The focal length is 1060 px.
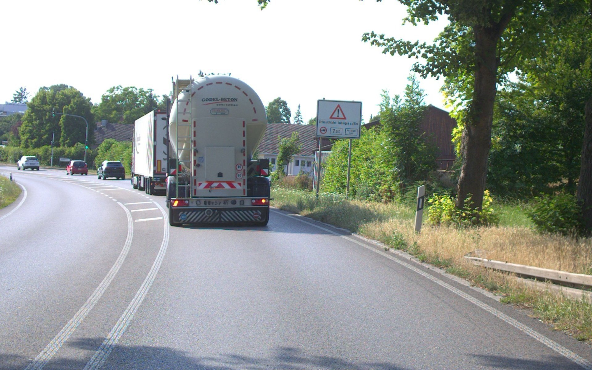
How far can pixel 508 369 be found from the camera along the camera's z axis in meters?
8.13

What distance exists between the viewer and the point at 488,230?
19399mm

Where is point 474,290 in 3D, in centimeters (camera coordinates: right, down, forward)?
(227, 136, 1330)

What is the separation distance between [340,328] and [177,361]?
215 centimetres

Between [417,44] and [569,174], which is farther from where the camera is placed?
[569,174]

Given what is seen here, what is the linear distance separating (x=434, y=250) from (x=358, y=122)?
1816 centimetres

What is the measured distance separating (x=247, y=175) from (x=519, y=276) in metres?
13.4

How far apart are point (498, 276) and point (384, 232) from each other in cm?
766

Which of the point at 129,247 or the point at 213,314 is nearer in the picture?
the point at 213,314

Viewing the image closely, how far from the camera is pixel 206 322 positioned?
34.2ft

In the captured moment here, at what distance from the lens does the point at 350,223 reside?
25915 millimetres

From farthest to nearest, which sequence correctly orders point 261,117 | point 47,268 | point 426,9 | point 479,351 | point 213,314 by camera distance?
point 261,117 → point 426,9 → point 47,268 → point 213,314 → point 479,351

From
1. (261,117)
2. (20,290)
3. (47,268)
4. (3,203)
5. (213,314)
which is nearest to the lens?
(213,314)

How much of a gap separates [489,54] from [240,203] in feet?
26.0

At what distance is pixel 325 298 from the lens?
12.5m

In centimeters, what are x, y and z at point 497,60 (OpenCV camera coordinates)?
(397, -233, 2062)

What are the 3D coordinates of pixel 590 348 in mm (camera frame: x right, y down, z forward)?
(2527, 1416, 9012)

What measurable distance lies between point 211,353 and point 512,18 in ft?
45.1

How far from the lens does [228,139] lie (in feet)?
85.0

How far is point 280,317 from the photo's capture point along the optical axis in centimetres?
1068

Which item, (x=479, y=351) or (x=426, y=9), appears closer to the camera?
(x=479, y=351)

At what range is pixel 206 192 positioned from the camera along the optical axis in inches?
1014

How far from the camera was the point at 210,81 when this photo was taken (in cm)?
2628
